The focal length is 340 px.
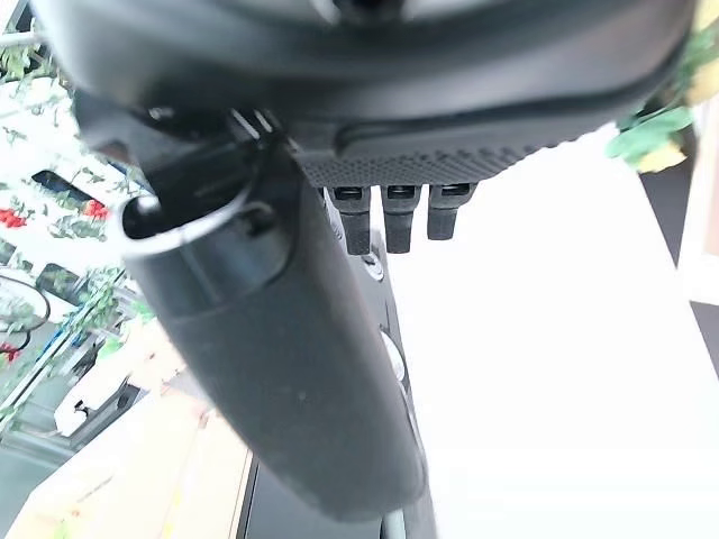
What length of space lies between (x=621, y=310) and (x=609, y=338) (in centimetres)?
5.9

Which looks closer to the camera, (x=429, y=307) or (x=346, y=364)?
(x=346, y=364)

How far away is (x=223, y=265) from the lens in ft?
0.159

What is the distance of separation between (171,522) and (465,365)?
64.9 centimetres

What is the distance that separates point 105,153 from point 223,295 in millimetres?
28

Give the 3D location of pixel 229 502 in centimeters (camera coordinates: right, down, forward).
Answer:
(-14.9, 25.5, 39.0)

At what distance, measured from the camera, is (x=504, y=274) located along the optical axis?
883 mm

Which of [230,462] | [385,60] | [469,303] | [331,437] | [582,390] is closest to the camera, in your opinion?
[385,60]

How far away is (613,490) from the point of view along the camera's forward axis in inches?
19.61

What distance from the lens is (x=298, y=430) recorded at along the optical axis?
0.065 meters

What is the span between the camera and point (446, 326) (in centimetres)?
92.3

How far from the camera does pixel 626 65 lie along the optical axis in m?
0.045

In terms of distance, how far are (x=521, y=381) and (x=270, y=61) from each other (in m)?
0.774

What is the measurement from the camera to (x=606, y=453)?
1.744ft

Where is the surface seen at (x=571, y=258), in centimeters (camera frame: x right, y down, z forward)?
(47.6, -4.8, 77.3)

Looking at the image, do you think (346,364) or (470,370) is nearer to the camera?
(346,364)

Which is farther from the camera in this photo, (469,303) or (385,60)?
(469,303)

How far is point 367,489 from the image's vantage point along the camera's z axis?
74 millimetres

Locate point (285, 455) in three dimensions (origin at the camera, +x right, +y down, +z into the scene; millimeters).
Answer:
(-15, 35, 67)

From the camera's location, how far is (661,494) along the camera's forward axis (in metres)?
0.458

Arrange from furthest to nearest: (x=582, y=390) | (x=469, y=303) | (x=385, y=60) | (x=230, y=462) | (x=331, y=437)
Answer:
(x=469, y=303) → (x=582, y=390) → (x=230, y=462) → (x=331, y=437) → (x=385, y=60)

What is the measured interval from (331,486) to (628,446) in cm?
63.9
